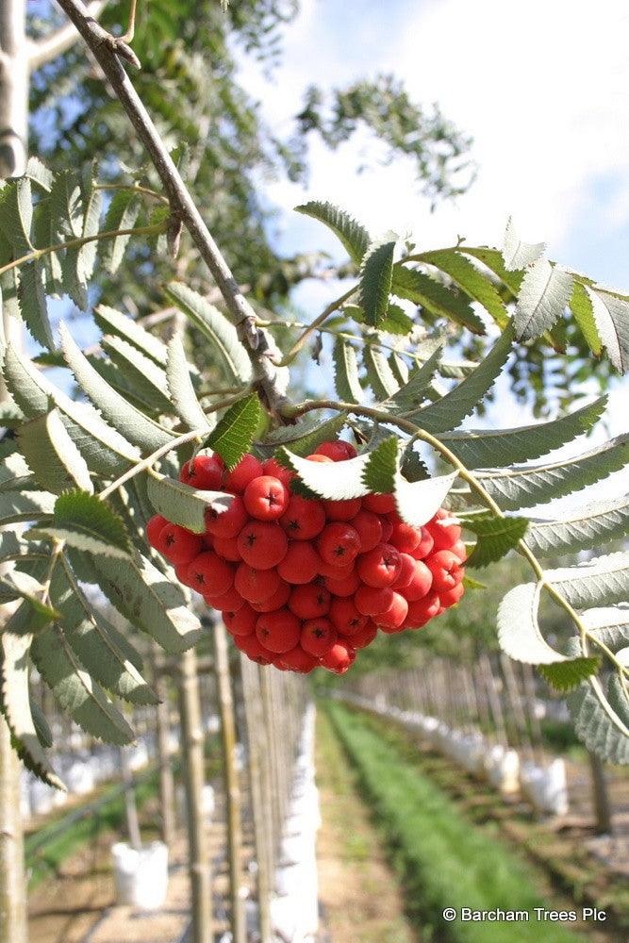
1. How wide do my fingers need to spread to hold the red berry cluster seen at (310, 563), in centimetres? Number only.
10.4
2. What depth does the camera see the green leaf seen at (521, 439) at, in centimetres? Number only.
35.8
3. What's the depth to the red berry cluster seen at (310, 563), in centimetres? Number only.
34.2
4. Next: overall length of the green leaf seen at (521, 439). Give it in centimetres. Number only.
5.0
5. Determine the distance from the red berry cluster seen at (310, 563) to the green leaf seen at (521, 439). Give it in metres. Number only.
0.082
